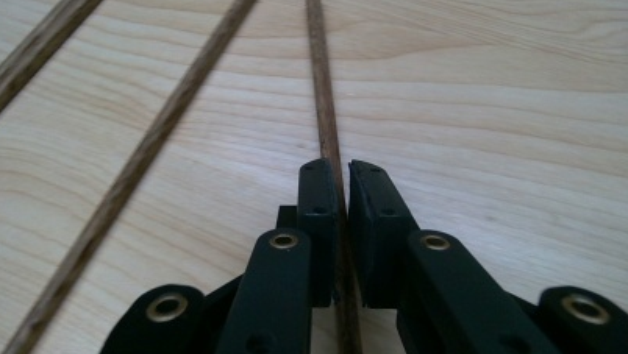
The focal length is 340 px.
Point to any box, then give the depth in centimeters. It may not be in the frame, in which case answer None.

None

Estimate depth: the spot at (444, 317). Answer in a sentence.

The camera is 5.5 cm from the spot at (444, 317).

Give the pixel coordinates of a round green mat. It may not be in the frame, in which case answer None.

None

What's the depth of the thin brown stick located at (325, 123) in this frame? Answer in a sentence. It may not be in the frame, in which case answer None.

That's 13.2 cm.

